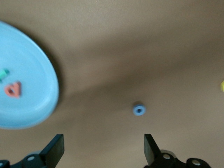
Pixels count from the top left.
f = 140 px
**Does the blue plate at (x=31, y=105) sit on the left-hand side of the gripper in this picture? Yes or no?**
Yes.

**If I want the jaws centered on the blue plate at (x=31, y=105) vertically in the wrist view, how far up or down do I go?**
13 mm up.

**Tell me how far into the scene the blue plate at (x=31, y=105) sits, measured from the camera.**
271 mm.

